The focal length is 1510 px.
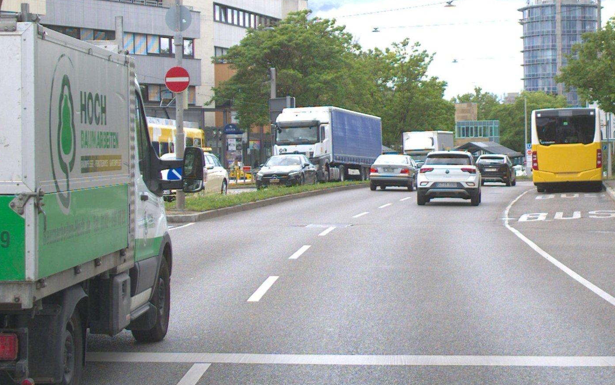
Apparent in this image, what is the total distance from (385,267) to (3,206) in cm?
1305

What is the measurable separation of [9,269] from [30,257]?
0.32 meters

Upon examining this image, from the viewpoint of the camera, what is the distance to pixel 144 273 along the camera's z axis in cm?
1049

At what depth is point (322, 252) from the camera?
71.5 ft

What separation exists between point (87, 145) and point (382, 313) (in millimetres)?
6357

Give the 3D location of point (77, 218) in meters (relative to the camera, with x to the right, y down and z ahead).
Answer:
(-1.19, 0.13, 7.80)

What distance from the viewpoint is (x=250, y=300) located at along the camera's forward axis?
1504 cm

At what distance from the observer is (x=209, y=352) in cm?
1127

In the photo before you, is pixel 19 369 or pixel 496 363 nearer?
pixel 19 369

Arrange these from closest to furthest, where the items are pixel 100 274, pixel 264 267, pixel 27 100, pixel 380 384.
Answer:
pixel 27 100, pixel 100 274, pixel 380 384, pixel 264 267

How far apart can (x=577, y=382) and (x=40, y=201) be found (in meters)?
4.40

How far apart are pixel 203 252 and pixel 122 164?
38.8 feet

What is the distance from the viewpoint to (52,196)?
7238 mm

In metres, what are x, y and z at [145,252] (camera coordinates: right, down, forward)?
(-1.14, 0.42, 10.60)

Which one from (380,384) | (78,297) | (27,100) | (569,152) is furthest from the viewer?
(569,152)

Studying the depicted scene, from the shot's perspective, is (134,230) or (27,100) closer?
(27,100)

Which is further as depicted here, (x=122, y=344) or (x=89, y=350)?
(x=122, y=344)

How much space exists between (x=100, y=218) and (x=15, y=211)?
182 cm

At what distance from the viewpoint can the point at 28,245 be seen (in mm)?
6776

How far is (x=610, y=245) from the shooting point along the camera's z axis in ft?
77.8

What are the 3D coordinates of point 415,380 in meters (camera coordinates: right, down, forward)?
(0.72, 1.24, 10.02)

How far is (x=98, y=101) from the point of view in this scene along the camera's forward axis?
841 centimetres

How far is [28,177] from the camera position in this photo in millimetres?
6769
